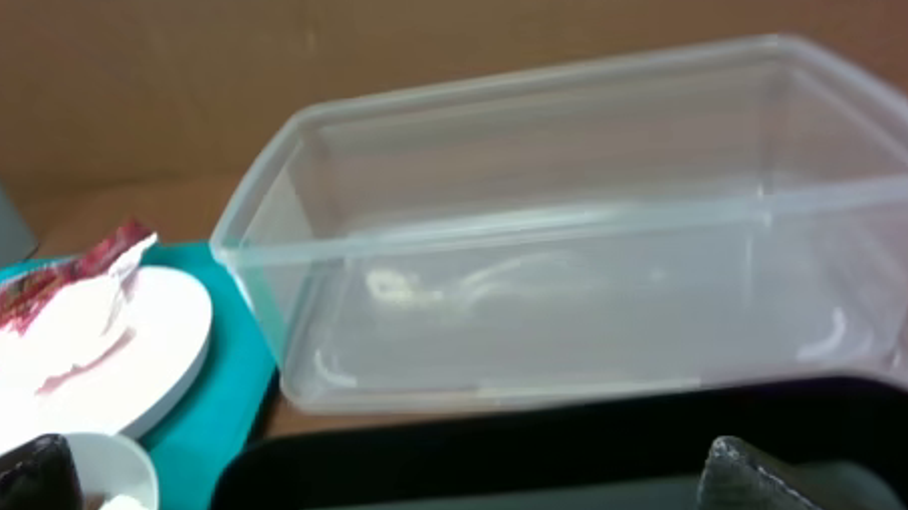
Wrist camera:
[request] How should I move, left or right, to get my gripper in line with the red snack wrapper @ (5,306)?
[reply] I'd say left.
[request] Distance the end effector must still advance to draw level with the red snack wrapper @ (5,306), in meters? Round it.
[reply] About 0.29 meters along the axis.
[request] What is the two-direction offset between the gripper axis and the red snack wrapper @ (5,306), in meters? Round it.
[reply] The gripper should go 0.25 meters left and 0.15 meters down.
